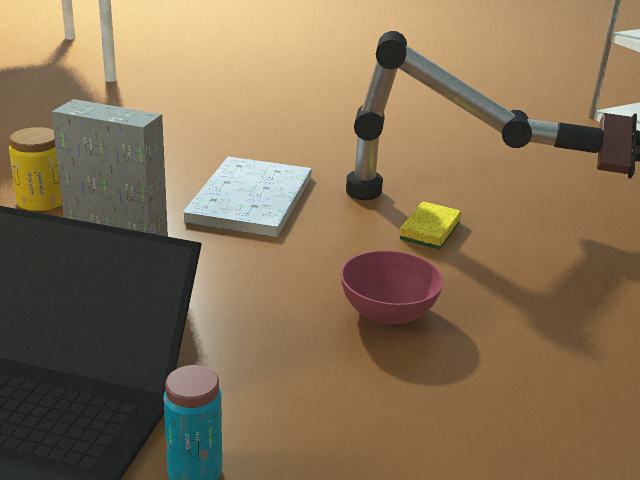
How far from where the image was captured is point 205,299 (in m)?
1.253

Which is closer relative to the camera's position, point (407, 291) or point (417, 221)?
point (407, 291)

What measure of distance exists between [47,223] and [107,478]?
0.349m

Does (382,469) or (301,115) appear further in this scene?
(301,115)

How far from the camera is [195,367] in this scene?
903 mm

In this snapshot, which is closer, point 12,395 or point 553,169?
point 12,395

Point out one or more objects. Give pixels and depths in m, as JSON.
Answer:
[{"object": "jar", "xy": [193, 424], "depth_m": 0.874}, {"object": "sponge", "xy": [430, 225], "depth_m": 1.439}]

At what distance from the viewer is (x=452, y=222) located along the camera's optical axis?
1.454 metres

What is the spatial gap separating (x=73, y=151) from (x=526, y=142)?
76.8 cm

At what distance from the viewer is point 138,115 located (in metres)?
1.295

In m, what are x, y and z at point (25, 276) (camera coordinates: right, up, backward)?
(-0.379, -0.047, -1.085)

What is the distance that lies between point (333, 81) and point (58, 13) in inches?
38.53

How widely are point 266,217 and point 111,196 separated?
0.264m

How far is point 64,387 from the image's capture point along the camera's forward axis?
1.047m

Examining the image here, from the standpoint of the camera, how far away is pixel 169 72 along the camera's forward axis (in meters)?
2.143

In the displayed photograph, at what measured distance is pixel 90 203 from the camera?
1.352 m

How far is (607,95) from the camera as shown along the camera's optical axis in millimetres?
2150

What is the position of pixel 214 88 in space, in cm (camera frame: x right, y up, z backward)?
(-25.7, 36.9, -205.5)
